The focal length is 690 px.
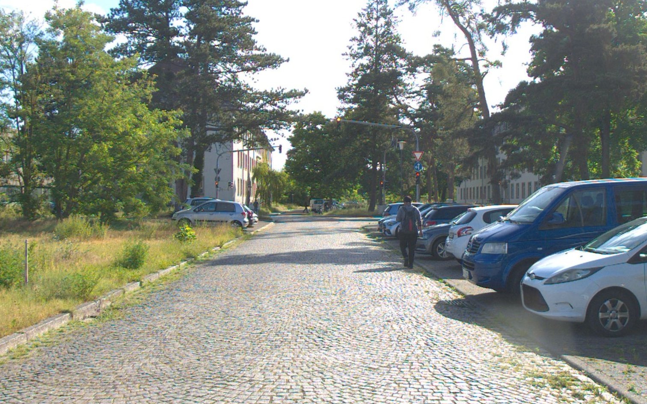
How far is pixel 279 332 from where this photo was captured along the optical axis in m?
8.21

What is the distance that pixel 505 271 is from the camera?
1097cm

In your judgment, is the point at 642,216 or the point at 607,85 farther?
the point at 607,85

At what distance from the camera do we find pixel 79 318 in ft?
32.0

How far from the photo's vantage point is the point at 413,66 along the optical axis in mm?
74246

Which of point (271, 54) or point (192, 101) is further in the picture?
point (271, 54)

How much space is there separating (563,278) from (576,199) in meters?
4.21

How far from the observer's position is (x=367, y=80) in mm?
74344

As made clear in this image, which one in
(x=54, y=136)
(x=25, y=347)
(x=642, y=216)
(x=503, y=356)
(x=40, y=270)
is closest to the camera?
(x=503, y=356)

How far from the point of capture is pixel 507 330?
9.00 meters

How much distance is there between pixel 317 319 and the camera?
924cm

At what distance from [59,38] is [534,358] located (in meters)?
30.7

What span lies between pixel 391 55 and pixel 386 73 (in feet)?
6.27

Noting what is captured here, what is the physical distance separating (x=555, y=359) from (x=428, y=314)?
111 inches

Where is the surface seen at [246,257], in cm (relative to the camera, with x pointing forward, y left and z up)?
(1967, 220, -150)

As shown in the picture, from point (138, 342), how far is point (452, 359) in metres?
3.55

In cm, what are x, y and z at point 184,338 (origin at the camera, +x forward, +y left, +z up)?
(807, 162, -151)

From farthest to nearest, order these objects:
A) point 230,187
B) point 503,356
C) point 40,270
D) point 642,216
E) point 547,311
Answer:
1. point 230,187
2. point 40,270
3. point 642,216
4. point 547,311
5. point 503,356

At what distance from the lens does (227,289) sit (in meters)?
12.4

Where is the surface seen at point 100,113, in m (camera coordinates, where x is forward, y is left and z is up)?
(30.23, 9.70, 3.68)

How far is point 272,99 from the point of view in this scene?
55.0 meters

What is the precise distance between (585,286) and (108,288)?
7.59 metres

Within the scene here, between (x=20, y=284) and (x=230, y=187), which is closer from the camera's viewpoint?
(x=20, y=284)
